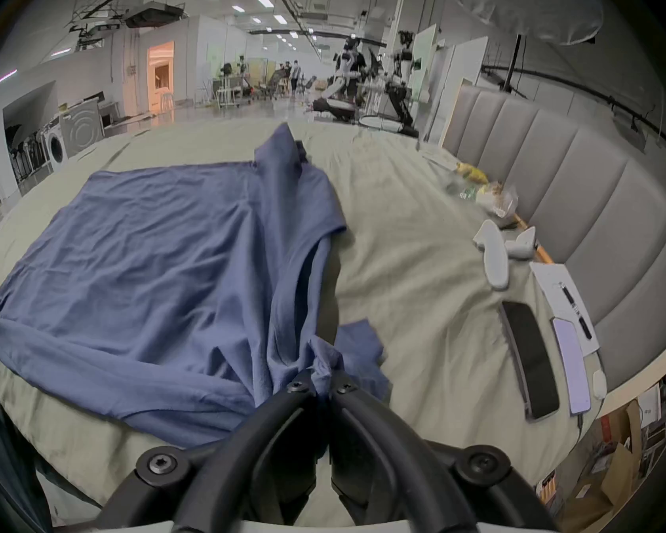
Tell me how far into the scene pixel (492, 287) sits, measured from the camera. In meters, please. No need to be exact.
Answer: That's 0.28 m.
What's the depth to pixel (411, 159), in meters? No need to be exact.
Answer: Estimated at 0.60 m.
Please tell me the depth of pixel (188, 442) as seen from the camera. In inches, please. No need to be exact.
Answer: Roughly 4 in from the viewpoint.
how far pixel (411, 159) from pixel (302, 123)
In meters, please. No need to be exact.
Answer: About 0.45 m apart.
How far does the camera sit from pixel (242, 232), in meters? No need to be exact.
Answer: It's about 0.25 m away.
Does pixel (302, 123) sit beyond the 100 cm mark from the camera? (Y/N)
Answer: N.
